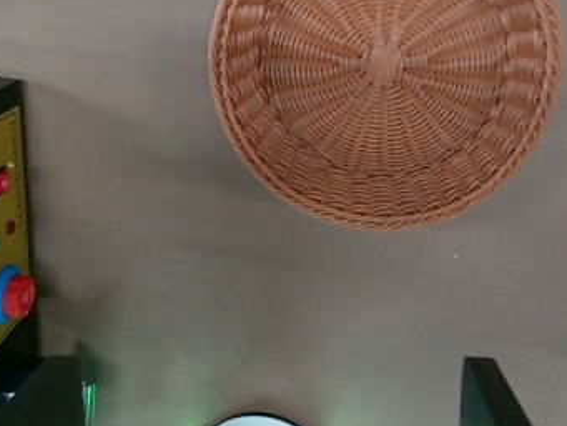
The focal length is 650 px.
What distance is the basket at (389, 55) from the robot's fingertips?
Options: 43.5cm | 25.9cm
43.5cm

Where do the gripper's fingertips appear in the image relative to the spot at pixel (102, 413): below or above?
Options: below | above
above

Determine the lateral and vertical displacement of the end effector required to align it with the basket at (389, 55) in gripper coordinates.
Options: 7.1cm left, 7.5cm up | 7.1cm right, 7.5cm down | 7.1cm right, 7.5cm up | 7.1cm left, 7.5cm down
7.1cm right, 7.5cm up

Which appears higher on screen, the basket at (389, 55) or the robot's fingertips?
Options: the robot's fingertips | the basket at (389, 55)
the basket at (389, 55)

